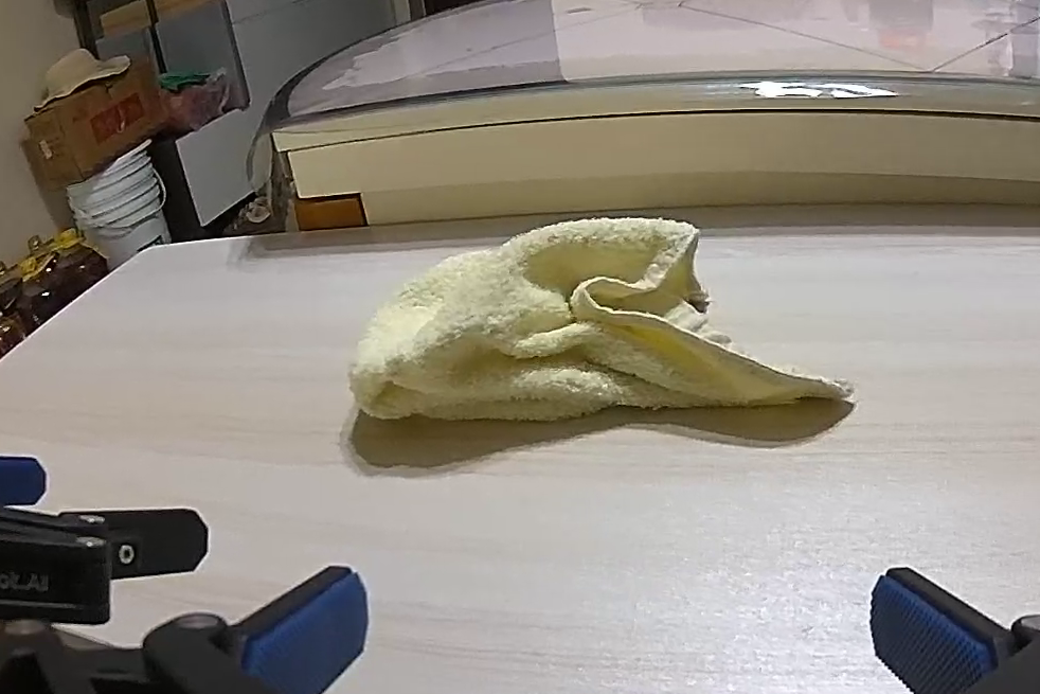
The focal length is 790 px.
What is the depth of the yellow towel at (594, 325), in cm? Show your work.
Actual span ≈ 8.2 cm
Edges: (587, 219), (600, 410)
Span in pixels = √((600 - 587)² + (410 - 219)²) = 191 px
Depth = focal length · actual span / span in pixels = 790 · 8.2 / 191 = 33.9 cm
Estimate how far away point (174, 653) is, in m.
0.075
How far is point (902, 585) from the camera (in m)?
0.117
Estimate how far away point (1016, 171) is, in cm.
45.4
